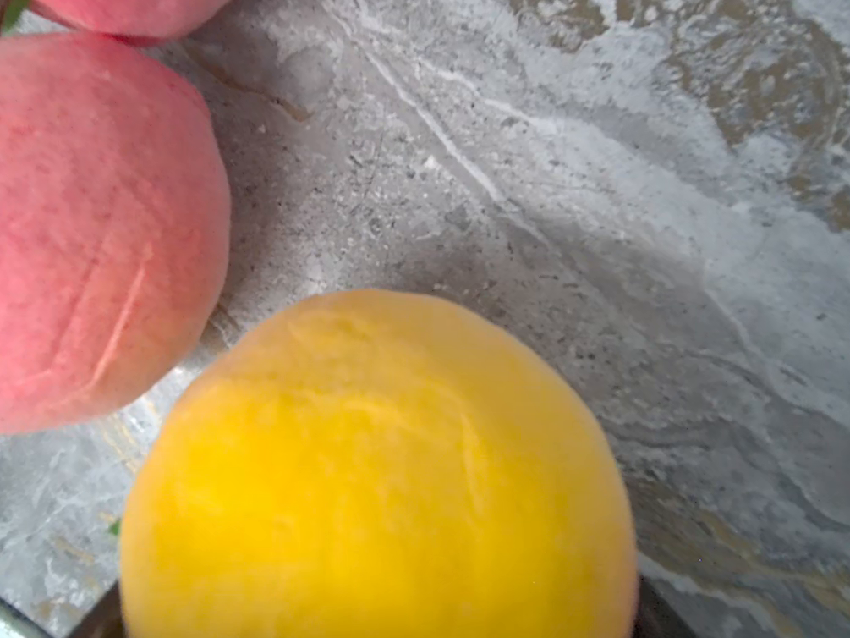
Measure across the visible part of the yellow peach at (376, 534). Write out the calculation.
Actual size ≈ 7.0 cm
Opposite edges: (121, 534), (633, 534)
Apparent size = 633 - 121 = 512 px
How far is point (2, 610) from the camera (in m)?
0.165
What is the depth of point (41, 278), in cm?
9.1
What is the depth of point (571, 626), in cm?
6.7
